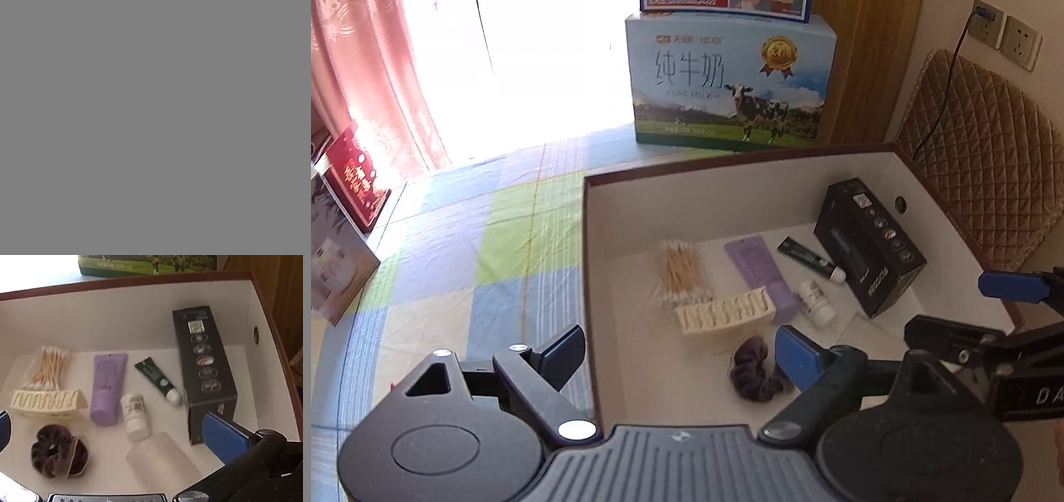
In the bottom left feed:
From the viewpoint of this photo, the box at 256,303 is 299mm away.
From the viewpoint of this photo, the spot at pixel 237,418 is 328mm away.
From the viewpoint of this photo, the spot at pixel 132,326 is 374mm away.
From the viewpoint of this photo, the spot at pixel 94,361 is 401mm away.
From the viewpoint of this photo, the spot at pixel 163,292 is 331mm away.
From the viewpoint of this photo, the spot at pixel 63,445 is 285mm away.
